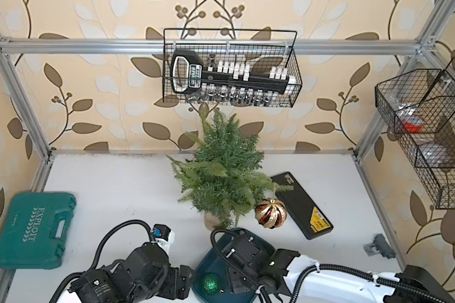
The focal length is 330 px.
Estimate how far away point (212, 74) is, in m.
0.857
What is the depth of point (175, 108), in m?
1.122
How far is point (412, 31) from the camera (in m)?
0.916
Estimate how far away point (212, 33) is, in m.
0.927
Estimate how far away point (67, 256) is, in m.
0.976
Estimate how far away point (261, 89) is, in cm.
87.8
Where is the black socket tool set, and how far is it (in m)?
(192, 73), 0.860 m
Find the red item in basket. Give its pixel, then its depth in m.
(409, 127), 0.832 m
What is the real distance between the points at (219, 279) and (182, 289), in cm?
23.9
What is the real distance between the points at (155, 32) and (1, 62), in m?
0.455
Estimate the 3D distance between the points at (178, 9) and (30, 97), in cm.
56.5
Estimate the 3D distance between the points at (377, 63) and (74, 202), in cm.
102.6
